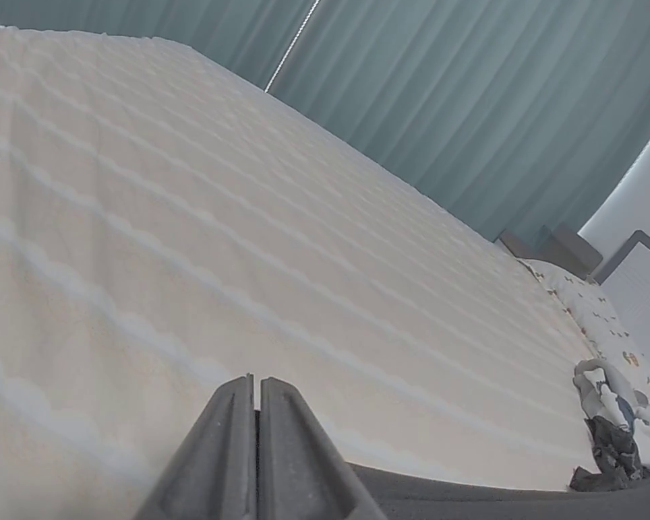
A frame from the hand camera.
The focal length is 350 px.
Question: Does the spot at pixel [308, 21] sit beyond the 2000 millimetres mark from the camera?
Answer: Nope.

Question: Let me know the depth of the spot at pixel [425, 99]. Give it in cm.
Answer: The depth is 136.4 centimetres.

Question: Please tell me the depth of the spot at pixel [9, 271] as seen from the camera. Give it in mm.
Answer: That's 161 millimetres.

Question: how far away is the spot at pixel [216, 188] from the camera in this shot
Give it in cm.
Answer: Close to 39.4 centimetres.

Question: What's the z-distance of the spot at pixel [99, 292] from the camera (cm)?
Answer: Estimated at 20.0 centimetres.

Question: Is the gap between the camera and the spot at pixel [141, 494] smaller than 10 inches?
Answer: Yep.

